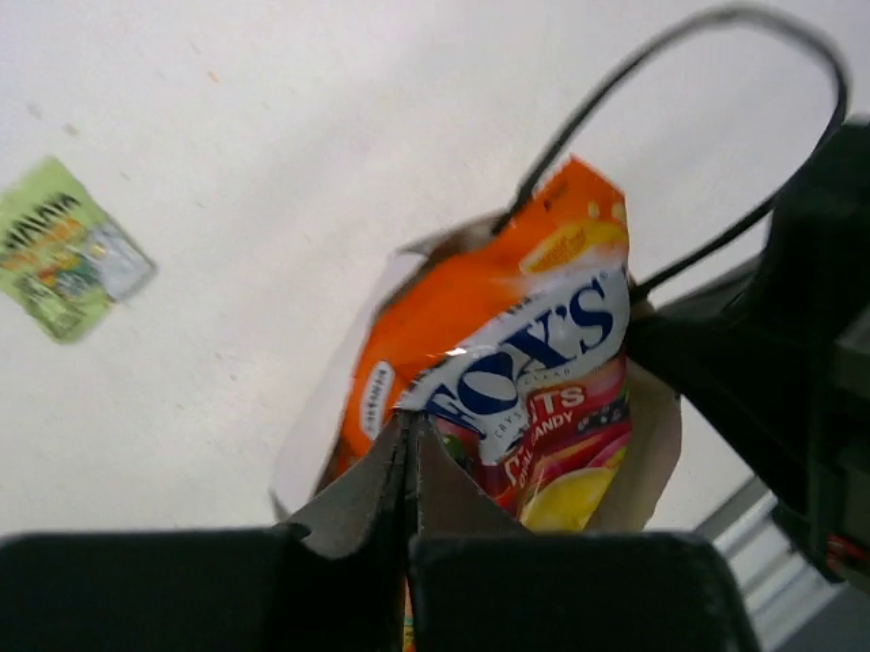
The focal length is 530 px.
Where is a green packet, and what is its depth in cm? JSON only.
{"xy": [71, 264], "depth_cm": 35.2}
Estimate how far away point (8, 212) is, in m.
0.354
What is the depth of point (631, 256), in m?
0.375
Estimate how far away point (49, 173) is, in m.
0.356
